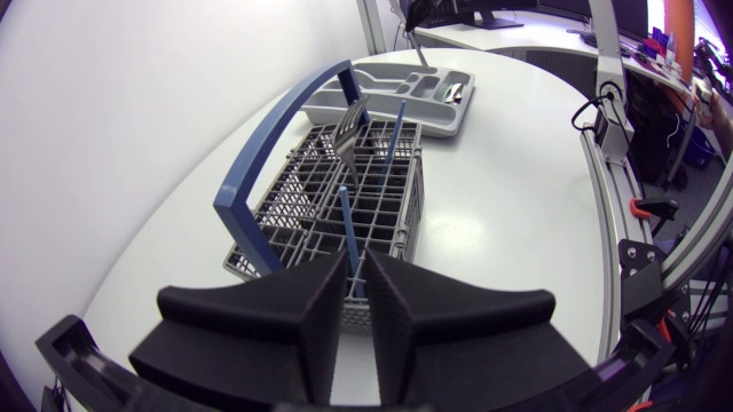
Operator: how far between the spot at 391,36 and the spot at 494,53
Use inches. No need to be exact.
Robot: 29 inches
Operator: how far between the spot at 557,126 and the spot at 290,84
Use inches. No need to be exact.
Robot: 34 inches
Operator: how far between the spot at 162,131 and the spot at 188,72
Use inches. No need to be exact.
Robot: 7 inches
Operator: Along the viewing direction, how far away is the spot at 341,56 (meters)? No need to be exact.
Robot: 1.12 meters
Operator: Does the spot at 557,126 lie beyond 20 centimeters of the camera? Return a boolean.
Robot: true
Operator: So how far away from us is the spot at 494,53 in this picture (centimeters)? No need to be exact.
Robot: 81 centimeters
